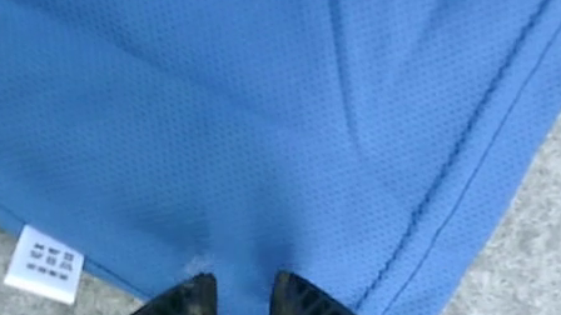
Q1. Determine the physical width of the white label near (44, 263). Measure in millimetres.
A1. 17 mm

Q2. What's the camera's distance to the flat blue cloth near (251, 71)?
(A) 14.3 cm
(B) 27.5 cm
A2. A

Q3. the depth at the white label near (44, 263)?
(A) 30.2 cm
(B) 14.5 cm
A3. B

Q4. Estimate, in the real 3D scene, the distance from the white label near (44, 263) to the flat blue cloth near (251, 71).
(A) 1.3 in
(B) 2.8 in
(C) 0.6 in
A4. B

